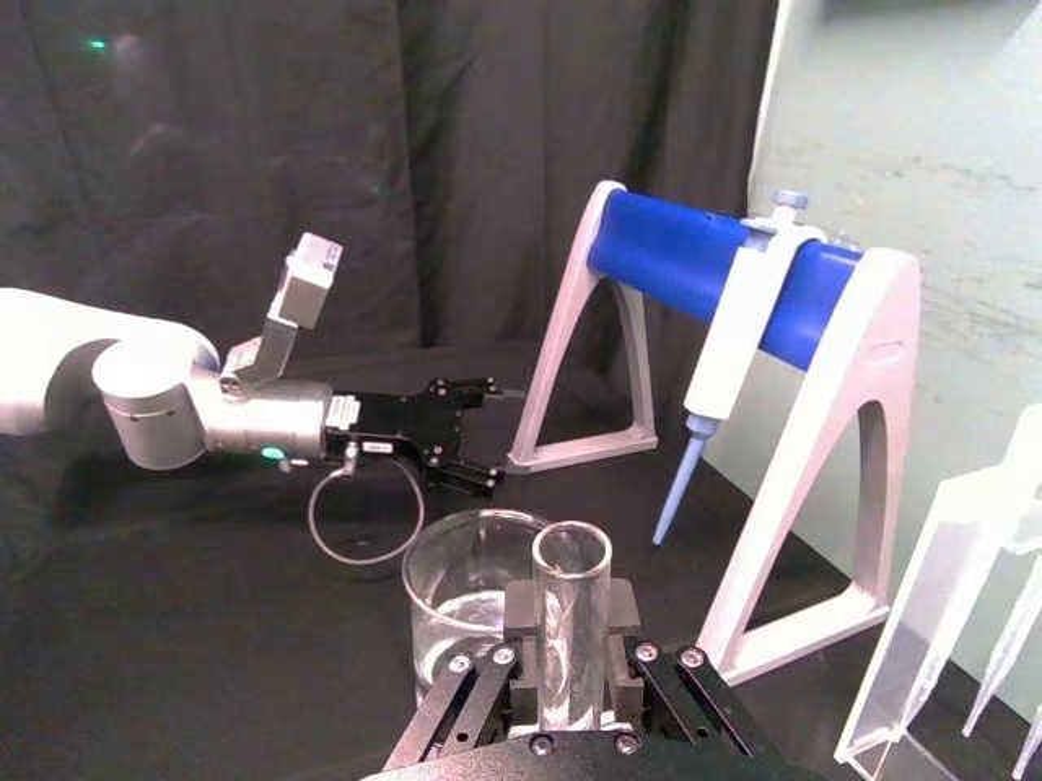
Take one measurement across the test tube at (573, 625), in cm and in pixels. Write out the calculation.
True size ≈ 1.5 cm
Edges: (538, 625), (608, 625)
Apparent size = 608 − 538 = 70 px
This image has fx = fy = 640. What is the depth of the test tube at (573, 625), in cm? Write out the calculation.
Depth = focal length × true size / apparent size = 640 × 1.5 / 70 = 13.7 cm
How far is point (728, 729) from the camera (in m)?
0.117
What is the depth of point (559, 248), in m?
0.939
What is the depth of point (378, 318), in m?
0.898
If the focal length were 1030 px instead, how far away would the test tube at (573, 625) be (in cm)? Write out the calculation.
Depth = focal length × true size / apparent size = 1030 × 1.5 / 70 = 22.1 cm
